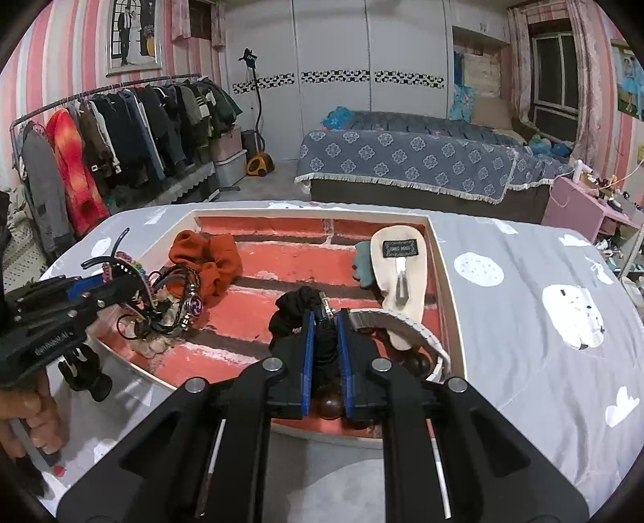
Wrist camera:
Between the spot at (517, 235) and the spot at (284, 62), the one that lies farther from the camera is the spot at (284, 62).
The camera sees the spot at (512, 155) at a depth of 104.9 centimetres.
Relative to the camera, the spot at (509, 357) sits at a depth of 14.6 centimetres.
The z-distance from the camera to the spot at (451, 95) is 237.9 centimetres.
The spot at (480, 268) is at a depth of 23.6 centimetres.
